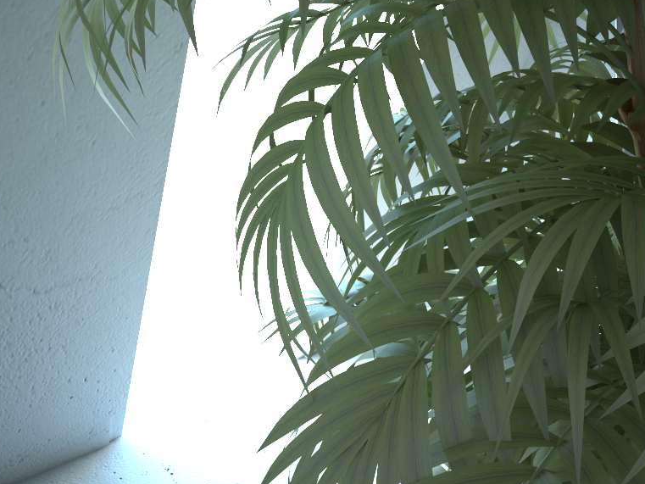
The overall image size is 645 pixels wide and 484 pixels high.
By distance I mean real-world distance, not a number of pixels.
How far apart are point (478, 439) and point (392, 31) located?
0.22 metres

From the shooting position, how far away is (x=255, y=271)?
0.43 meters

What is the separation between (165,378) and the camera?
104 inches

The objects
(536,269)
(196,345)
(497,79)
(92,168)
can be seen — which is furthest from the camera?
(196,345)

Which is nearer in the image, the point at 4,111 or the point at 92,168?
the point at 4,111

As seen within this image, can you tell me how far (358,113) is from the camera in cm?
206

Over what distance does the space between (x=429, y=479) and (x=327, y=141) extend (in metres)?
1.90

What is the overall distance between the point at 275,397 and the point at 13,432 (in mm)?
826

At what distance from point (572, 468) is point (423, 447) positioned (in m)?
0.07

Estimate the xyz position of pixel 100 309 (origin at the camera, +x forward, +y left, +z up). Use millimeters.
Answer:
(1791, 528, -161)

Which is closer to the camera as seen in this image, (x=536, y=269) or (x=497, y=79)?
(x=536, y=269)

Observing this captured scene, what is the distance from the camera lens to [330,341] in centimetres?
75

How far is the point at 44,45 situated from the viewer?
118 centimetres

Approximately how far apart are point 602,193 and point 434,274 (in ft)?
0.31

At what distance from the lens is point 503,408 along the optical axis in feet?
1.18

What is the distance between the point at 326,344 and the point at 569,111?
32 cm

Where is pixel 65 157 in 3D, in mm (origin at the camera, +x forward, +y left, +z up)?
(1376, 470, 155)

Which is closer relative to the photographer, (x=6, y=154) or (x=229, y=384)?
(x=6, y=154)

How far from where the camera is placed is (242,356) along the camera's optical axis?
9.04 ft

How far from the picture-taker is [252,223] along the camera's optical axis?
43 cm

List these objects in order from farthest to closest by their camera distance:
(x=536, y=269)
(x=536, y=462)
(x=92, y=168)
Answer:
(x=92, y=168), (x=536, y=462), (x=536, y=269)

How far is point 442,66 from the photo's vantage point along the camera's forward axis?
0.35m

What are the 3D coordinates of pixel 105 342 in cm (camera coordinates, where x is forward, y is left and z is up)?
(191, 55, -26)
